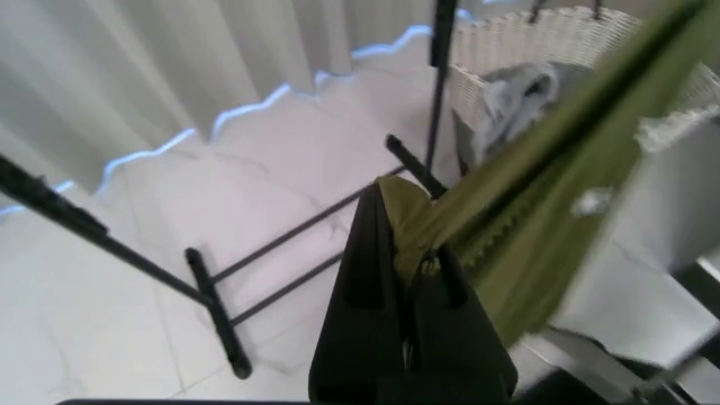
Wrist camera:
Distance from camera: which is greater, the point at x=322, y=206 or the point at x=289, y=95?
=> point at x=289, y=95
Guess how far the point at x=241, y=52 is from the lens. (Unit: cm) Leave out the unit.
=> 118.3
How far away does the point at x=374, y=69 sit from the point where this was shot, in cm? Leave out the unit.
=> 143.7
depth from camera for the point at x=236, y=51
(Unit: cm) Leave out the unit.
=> 116.3
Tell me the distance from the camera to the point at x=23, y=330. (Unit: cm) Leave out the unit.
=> 99.7
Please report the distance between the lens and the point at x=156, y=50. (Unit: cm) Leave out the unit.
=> 102.7
